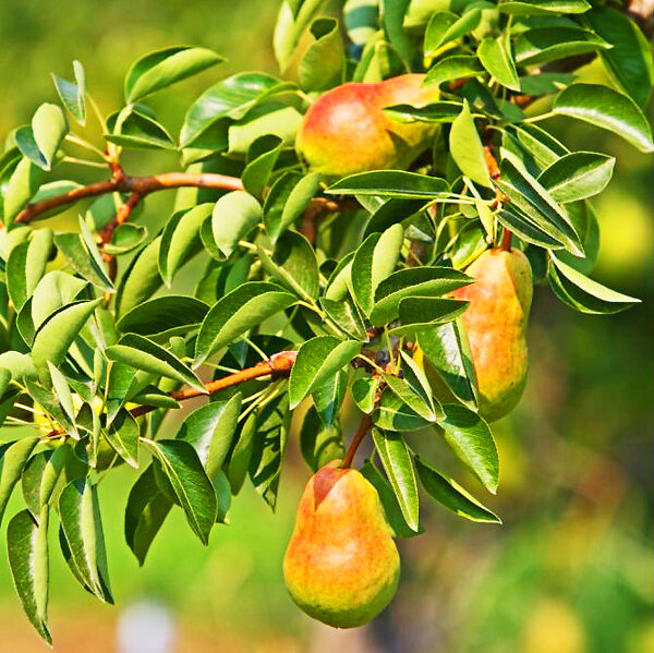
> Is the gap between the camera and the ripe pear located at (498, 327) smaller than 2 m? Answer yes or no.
yes
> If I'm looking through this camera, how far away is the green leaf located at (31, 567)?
roughly 0.933 m
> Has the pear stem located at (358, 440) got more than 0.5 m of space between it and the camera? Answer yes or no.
yes
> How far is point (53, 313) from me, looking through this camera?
roughly 0.917 m
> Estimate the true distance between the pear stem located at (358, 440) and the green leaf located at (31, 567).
roughly 0.194 m
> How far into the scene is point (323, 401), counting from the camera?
roughly 0.944 m
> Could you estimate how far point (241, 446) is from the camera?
roughly 0.996 m
